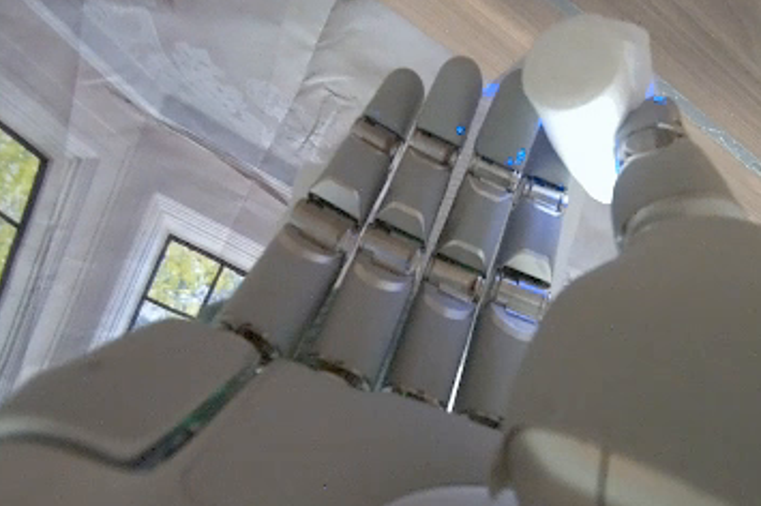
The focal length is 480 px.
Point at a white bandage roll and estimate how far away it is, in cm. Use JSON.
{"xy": [588, 76], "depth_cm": 10.4}
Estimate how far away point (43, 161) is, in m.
0.442
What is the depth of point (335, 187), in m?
0.109
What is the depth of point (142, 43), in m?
0.429
